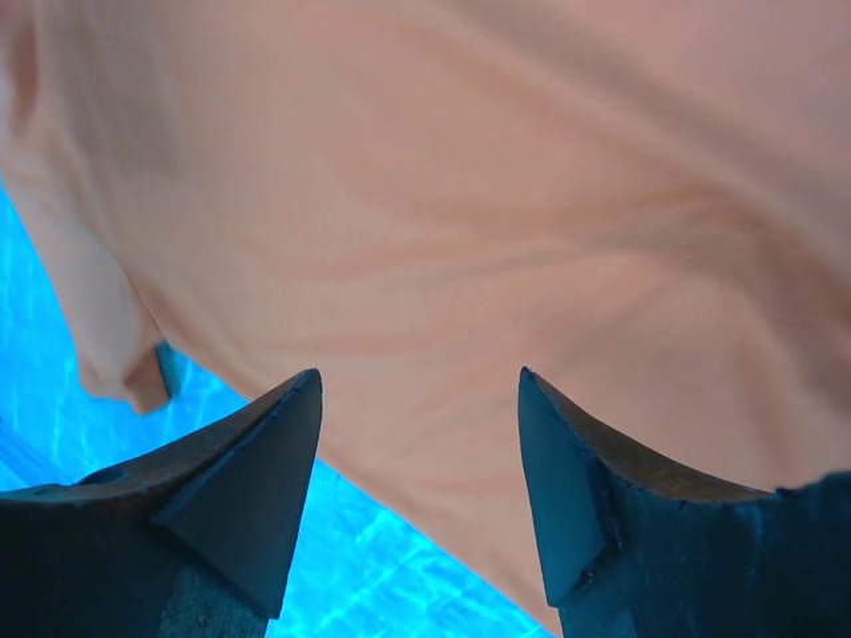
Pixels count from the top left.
- Quick one: fingertip distance to the cloth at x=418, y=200? In cm, please. Number only.
= 11.6
